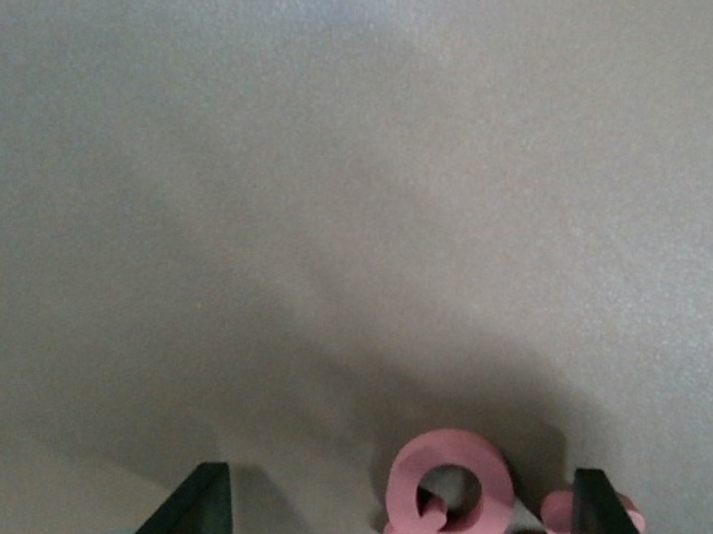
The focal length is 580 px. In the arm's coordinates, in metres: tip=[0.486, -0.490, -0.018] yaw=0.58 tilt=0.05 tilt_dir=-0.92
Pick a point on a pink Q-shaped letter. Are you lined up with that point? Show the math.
Pink Q-shaped letter: at (416, 528)
Spot straight below the gripper: (403, 496)
Gap right in the picture: about 0.004 m
Gap up in the picture: about 0.001 m
Picture right, in the arm's axes = (cos(yaw), sin(yaw)) = (cos(0.58), sin(0.58)) = (0.836, 0.548)
Picture up, in the arm's axes = (-sin(yaw), cos(yaw)) = (-0.548, 0.836)
Move = gap right * picture right + gap up * picture up = 0.004 * (0.836, 0.548) + 0.001 * (-0.548, 0.836) = (0.003, 0.003) m
Target = tip + move = (0.486, -0.490) + (0.003, 0.003) = (0.489, -0.487) m
Length of the move = sqrt(0.003^2 + 0.003^2) = 0.004 m
Lined up (within 0.02 m)? 0.004 < 0.02, so yes
